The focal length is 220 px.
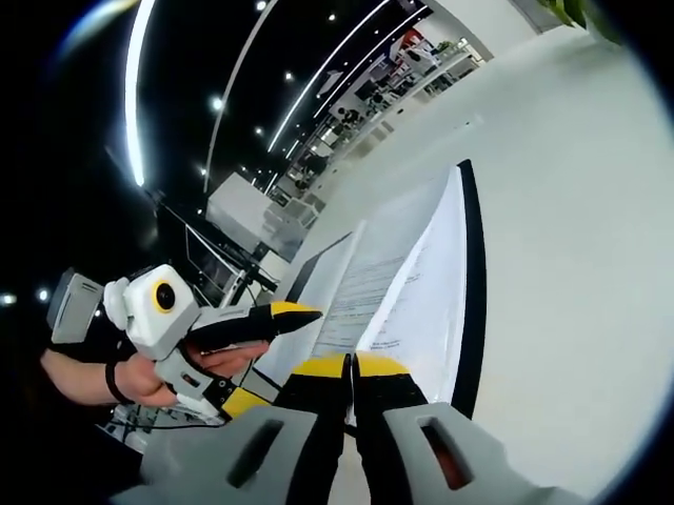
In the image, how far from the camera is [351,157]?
265.7 cm

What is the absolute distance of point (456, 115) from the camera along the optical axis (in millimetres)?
380

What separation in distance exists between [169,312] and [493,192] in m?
0.32

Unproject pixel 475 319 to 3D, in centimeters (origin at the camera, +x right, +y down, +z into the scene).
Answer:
(8.5, 4.0, 12.3)

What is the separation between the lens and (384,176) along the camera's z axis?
51.4 cm

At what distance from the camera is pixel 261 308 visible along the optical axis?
0.20 m

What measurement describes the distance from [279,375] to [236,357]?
117 millimetres

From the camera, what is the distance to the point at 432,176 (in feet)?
0.99

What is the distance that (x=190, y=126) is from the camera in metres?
2.31

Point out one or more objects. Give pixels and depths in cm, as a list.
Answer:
- top page [407,284]: 19.7 cm

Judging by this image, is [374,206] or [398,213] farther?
[374,206]

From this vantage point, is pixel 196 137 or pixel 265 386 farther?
pixel 196 137

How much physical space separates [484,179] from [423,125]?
0.45 metres

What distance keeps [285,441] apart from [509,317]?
0.429ft

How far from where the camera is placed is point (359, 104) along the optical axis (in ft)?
14.40

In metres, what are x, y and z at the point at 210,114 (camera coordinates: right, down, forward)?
(-2.081, -2.212, 2.423)

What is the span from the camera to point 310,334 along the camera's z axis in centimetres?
28.9

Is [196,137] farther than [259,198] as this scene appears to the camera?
No
